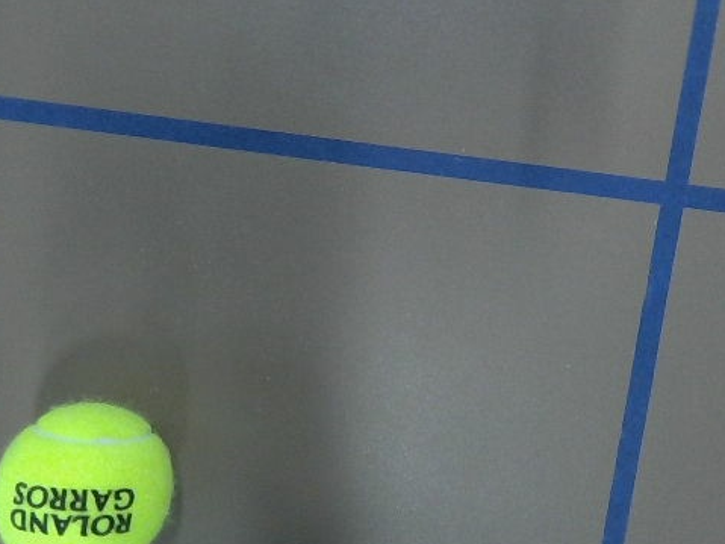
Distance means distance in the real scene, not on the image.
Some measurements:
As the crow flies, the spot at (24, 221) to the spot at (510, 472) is 25 cm.
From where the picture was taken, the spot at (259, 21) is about 30 cm away.
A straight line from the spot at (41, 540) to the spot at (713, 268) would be 29 cm long.
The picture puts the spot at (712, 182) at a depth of 30 cm.
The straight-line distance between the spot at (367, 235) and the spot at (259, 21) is 10 cm.
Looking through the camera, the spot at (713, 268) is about 31 cm away.
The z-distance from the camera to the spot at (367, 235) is 31 cm.
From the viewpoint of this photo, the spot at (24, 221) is 31 cm away.
